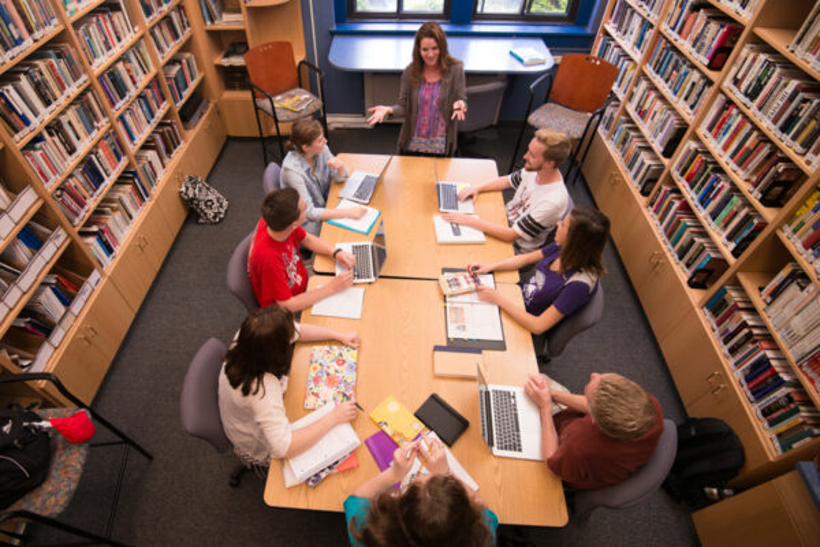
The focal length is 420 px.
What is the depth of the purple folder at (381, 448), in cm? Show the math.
Edge pixels: (372, 434), (390, 465)
Actual size ≈ 13.3 cm
Size in the image = √((390 - 372)² + (465 - 434)²) = 36 px
Depth = focal length · actual size / size in the image = 420 · 13.3 / 36 = 155.2 cm
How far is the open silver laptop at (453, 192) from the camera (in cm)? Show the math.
Edge pixels: (437, 201), (472, 201)
Actual size ≈ 22.1 cm
Size in the image = 472 - 437 = 35 px
Depth = focal length · actual size / size in the image = 420 · 22.1 / 35 = 265.2 cm
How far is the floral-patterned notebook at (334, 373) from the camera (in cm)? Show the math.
Edge pixels: (317, 345), (317, 409)
Actual size ≈ 26.3 cm
Size in the image = 409 - 345 = 64 px
Depth = focal length · actual size / size in the image = 420 · 26.3 / 64 = 172.6 cm
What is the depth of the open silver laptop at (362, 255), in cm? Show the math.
Edge pixels: (353, 242), (370, 283)
Actual size ≈ 23.7 cm
Size in the image = √((370 - 353)² + (283 - 242)²) = 44 px
Depth = focal length · actual size / size in the image = 420 · 23.7 / 44 = 226.2 cm
